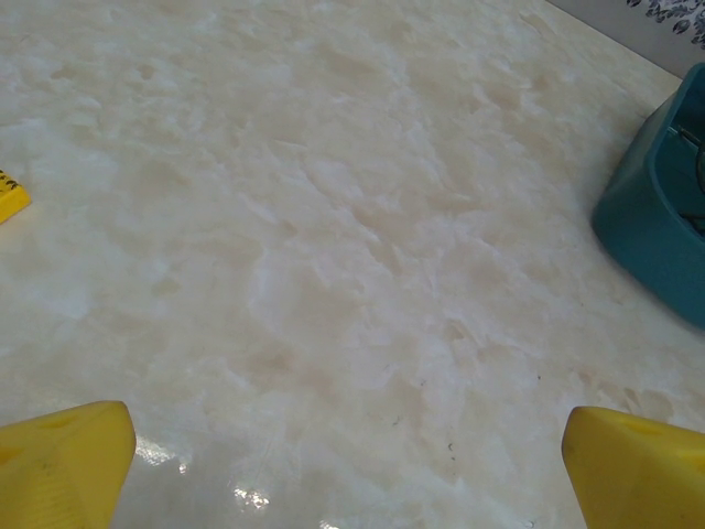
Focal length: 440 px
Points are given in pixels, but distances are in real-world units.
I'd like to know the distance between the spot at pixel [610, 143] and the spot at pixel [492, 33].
Approximately 0.158 m.
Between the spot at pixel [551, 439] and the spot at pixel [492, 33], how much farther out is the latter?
Roughly 0.171 m farther from the camera.
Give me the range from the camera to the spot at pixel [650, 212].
0.290 m from the camera.
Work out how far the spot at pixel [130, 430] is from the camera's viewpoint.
Somewhere near 0.096 m.
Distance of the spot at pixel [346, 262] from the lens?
About 0.269 m from the camera.
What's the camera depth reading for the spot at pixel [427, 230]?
0.298 m.
